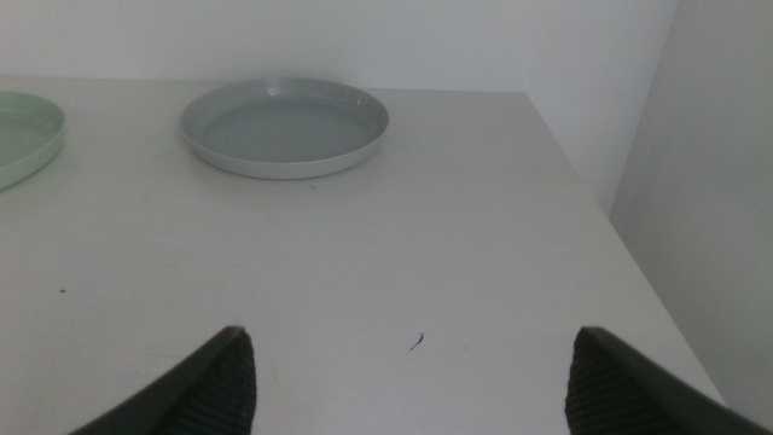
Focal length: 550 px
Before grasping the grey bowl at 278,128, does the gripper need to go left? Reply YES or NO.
YES.

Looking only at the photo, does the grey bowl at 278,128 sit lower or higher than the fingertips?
Higher.

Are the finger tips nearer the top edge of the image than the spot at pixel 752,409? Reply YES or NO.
YES.

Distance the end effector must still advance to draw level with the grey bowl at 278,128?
About 41.8 cm.

